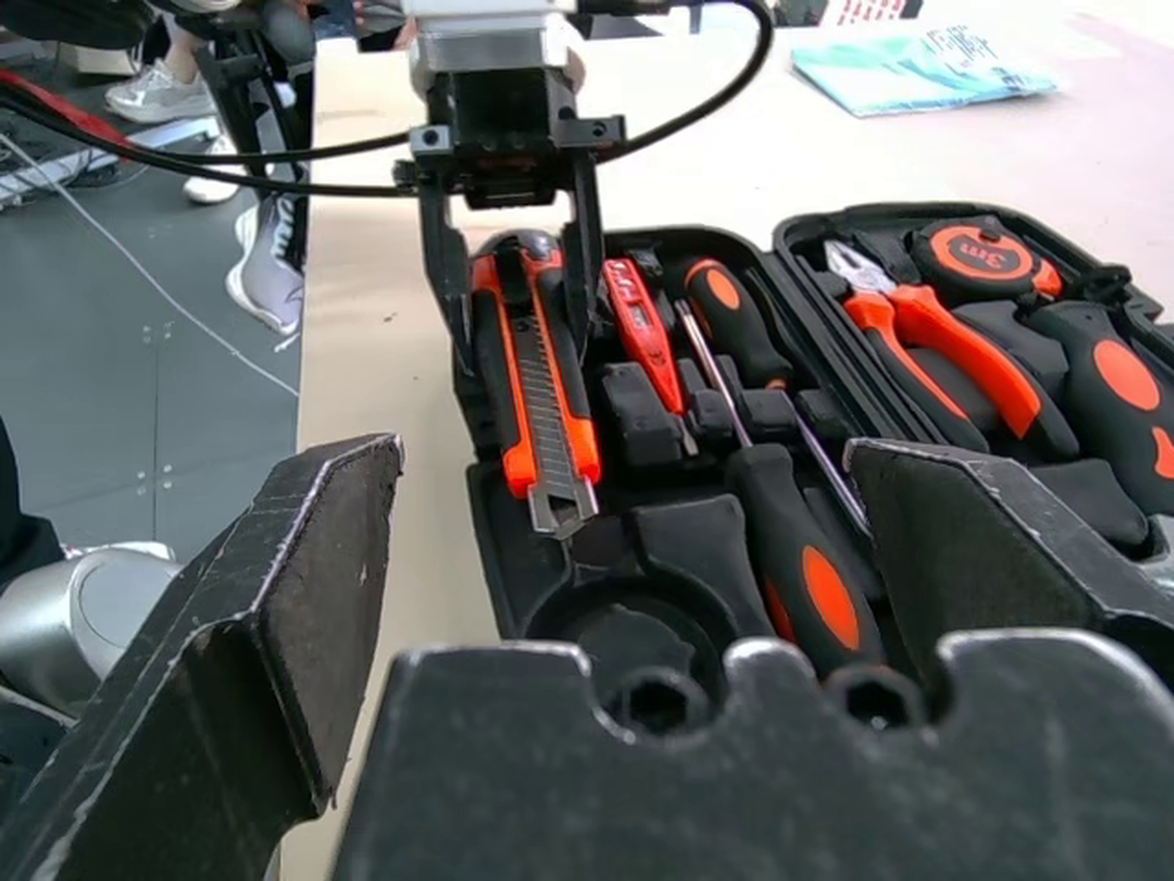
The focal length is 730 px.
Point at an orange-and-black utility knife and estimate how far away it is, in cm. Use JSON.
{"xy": [523, 344], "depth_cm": 24.7}
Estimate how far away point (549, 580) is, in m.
0.21
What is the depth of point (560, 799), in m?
0.04
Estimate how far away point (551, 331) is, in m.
0.25
